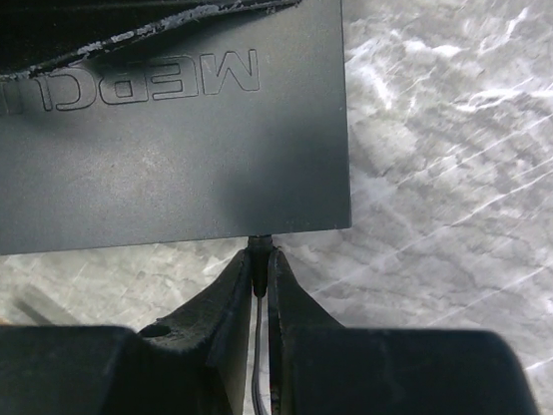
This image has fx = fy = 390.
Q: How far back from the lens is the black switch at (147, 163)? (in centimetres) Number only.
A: 11.8
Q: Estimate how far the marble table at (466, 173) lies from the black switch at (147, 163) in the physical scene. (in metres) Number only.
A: 0.110
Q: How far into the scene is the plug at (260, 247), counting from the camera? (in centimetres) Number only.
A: 13.9
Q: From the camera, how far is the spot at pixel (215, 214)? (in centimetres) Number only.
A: 12.1
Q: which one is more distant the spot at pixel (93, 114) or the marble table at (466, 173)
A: marble table at (466, 173)
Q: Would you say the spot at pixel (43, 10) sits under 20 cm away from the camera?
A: Yes
